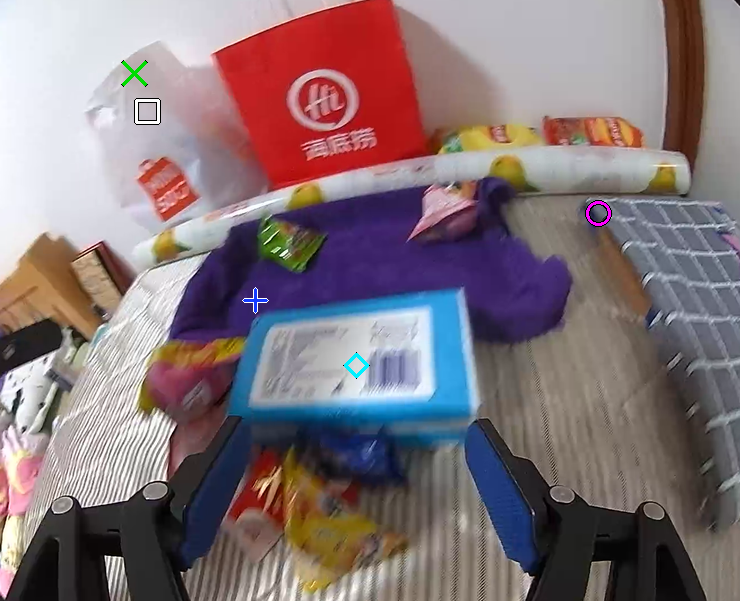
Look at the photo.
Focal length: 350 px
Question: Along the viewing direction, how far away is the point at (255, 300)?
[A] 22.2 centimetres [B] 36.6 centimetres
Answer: [B] 36.6 centimetres

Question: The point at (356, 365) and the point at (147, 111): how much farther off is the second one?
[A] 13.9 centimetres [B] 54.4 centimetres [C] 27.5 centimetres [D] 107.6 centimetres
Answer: [A] 13.9 centimetres

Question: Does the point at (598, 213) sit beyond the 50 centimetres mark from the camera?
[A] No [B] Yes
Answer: [A] No

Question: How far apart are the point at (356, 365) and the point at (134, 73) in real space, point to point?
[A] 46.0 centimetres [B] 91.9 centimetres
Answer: [A] 46.0 centimetres

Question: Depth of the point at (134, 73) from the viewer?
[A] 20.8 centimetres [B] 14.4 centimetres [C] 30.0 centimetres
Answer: [C] 30.0 centimetres

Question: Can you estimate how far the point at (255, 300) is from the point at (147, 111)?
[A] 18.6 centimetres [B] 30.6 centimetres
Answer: [B] 30.6 centimetres

